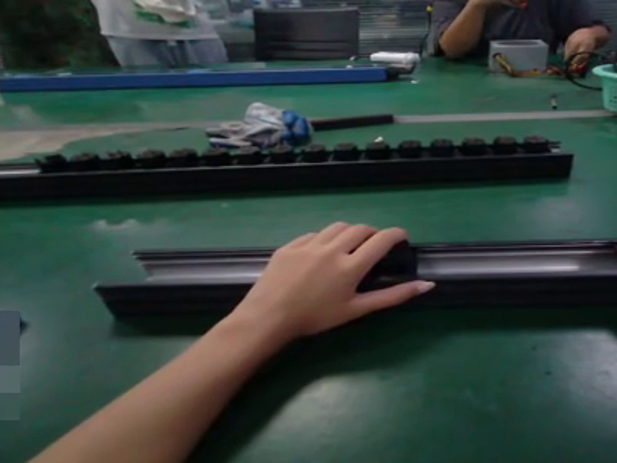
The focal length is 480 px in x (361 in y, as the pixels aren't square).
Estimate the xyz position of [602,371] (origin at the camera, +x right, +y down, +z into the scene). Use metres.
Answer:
(0.201, 0.129, 0.298)

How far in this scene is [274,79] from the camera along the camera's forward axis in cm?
131.6

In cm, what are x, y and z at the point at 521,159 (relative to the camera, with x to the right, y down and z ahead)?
(28.6, -12.8, 59.1)

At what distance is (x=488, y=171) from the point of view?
1.991ft

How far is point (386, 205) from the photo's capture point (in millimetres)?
599

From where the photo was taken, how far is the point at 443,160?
61.0 centimetres

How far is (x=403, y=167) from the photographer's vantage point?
2.066ft

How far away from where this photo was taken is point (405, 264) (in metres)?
0.374

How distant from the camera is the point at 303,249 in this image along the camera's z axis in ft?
1.209

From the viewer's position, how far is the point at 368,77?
1229 mm

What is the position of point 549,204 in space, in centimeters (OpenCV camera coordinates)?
(29.6, -4.4, 53.6)

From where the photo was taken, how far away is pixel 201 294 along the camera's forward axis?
49.3cm
